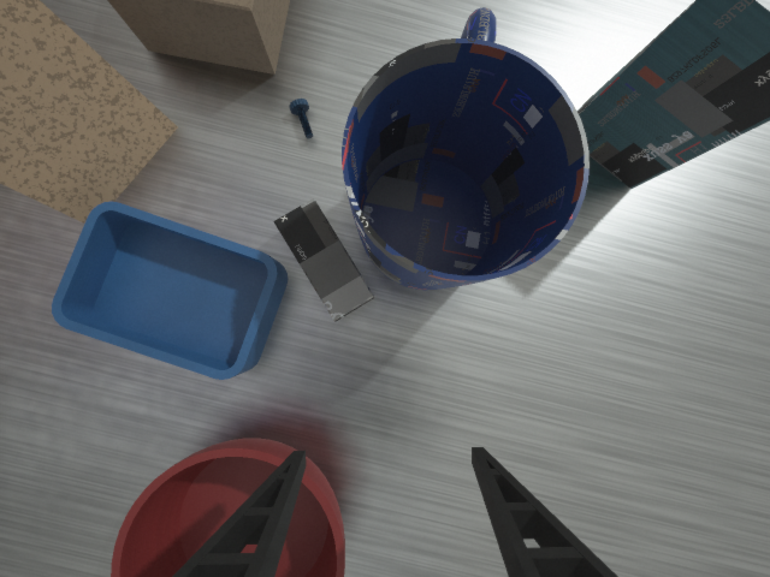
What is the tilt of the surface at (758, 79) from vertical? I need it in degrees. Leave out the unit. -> 0
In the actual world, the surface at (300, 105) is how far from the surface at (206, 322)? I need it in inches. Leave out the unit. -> 5
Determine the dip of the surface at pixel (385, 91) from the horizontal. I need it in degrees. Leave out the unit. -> 88
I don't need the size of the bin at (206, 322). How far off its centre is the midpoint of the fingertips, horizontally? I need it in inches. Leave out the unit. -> 4
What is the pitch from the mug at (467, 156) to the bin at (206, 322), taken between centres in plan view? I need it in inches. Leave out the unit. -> 5
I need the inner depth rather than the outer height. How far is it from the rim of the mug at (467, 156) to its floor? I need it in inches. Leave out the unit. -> 3
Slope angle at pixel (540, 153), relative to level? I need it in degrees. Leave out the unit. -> 88
